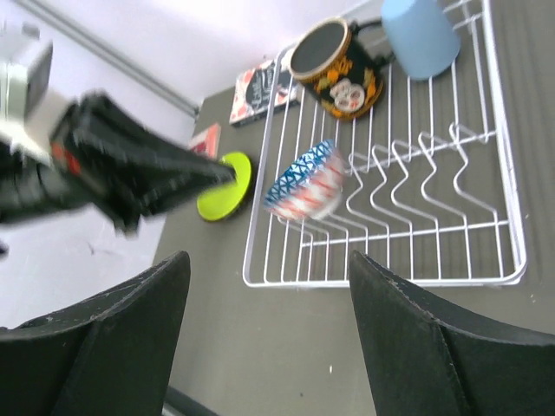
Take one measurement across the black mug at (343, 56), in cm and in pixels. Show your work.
Real span ≈ 13.6 cm
Edge pixels: (314, 28), (380, 91)
Apparent span = √((380 − 314)² + (91 − 28)²) = 91 px
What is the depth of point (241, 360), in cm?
54.5
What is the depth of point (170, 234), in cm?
82.8
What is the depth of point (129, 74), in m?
0.883
